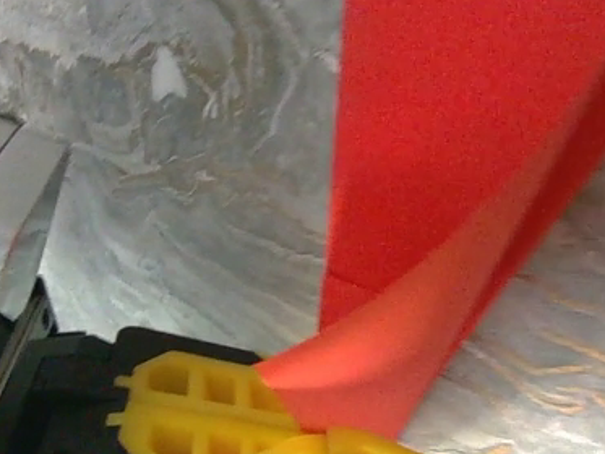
the spot at pixel (141, 248) further than 100 millimetres from cam yes
the spot at pixel (409, 425) further than 200 millimetres from cam no
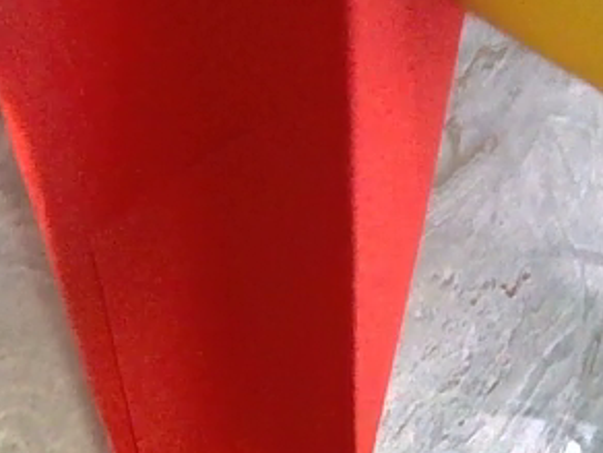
the spot at pixel (310, 212) further than 40 millimetres from cam yes
the spot at pixel (226, 102) further than 140 millimetres from cam no
